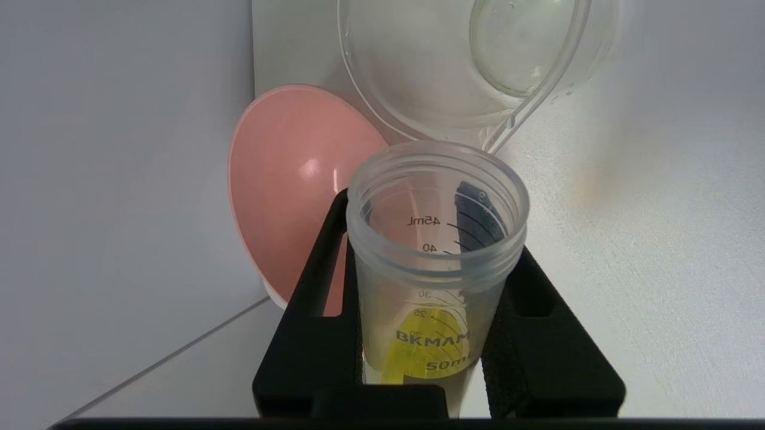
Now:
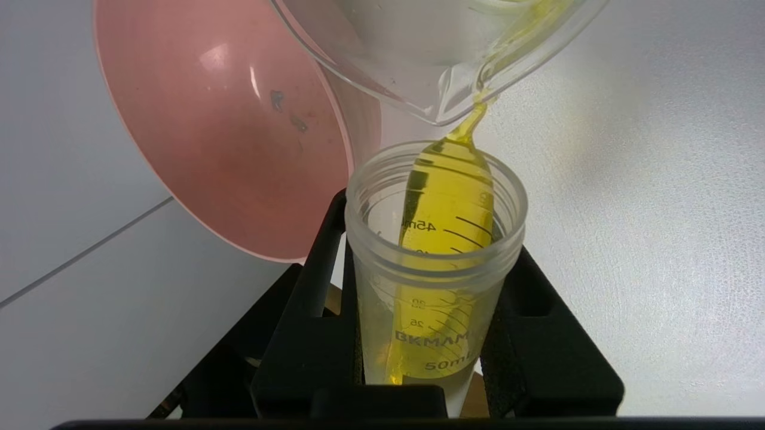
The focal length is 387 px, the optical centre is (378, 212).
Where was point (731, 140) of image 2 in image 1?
[762, 186]
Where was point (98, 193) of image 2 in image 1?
[201, 293]
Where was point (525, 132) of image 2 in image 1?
[568, 204]
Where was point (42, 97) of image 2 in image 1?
[179, 211]
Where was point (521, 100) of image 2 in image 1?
[559, 177]
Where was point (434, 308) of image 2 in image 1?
moved
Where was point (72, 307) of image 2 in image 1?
[161, 405]
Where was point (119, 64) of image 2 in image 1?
[241, 178]
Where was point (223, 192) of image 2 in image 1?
hidden
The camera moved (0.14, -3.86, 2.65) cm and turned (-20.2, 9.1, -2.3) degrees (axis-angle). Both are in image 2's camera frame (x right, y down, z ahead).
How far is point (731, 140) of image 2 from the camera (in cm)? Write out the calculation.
In image 1: (762, 186)
Lens distortion: small
Corrected for the turn = (762, 186) rotated by (20.2, -9.1, 2.3) degrees = (682, 67)
Shift in y = 67 - 140 = -73 px
Pixels from centre = 67 - 212 = -145 px
Depth = (focal length * move down - pixels from centre * move ahead) / shift = (387 * (-3.86) - (-145) * 2.65) / (-73) = (-1493.82 - (-384.25)) / (-73) = -1109.57 / (-73) = 15.2 cm
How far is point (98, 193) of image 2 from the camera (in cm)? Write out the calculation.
In image 1: (201, 293)
Lens distortion: small
Corrected for the turn = (201, 293) rotated by (20.2, -9.1, 2.3) degrees = (121, 147)
Shift in y = 147 - 193 = -46 px
Pixels from centre = 147 - 212 = -65 px
Depth = (focal length * move down - pixels from centre * move ahead) / shift = (387 * (-3.86) - (-65) * 2.65) / (-46) = (-1493.82 - (-172.25)) / (-46) = -1321.57 / (-46) = 28.7 cm
